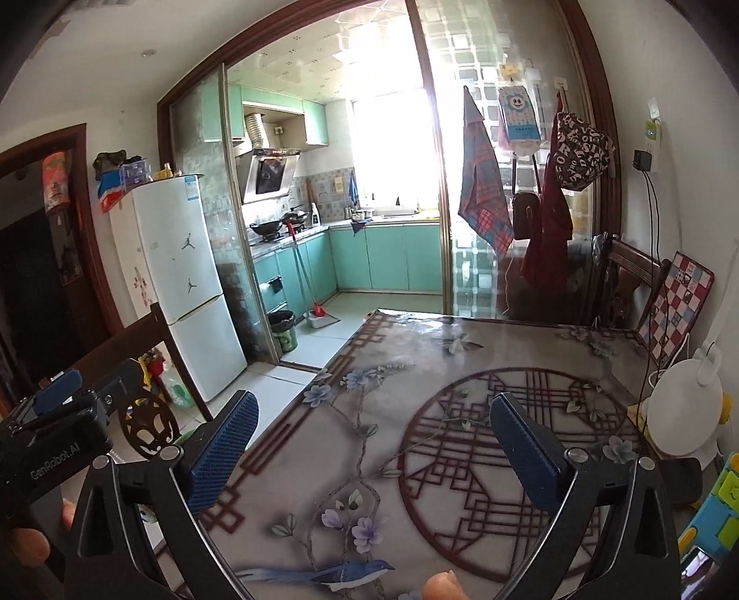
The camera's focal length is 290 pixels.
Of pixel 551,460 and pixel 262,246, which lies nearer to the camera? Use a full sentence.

From the camera's viewpoint, the closer of pixel 551,460 and pixel 262,246 is pixel 551,460.

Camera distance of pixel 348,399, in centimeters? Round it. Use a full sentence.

The camera is separated from pixel 348,399 by 52 cm.

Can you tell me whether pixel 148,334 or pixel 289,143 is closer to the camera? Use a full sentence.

Of pixel 148,334 and pixel 289,143, the shallower in depth is pixel 148,334.

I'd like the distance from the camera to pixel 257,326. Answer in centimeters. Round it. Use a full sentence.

The camera is separated from pixel 257,326 by 195 cm.

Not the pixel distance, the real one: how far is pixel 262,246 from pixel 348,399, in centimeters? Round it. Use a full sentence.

The direct distance between pixel 262,246 and pixel 348,399 works out to 211 cm.

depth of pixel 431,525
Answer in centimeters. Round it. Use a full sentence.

Relative to the camera, pixel 431,525 sits at a depth of 27 cm.

